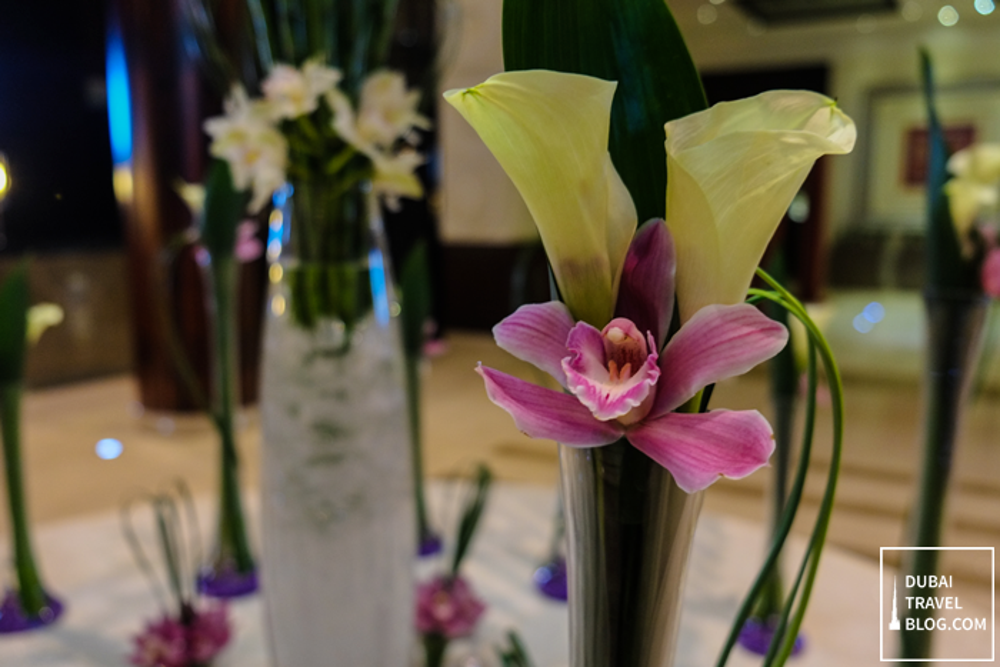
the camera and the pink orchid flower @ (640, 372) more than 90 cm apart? No
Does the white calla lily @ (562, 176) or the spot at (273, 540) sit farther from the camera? The spot at (273, 540)
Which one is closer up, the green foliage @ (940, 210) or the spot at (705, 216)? The spot at (705, 216)
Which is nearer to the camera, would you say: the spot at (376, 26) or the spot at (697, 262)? The spot at (697, 262)
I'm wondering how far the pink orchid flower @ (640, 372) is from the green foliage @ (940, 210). Roughly 44 cm
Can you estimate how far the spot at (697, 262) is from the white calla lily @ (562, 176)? Roughly 6 cm
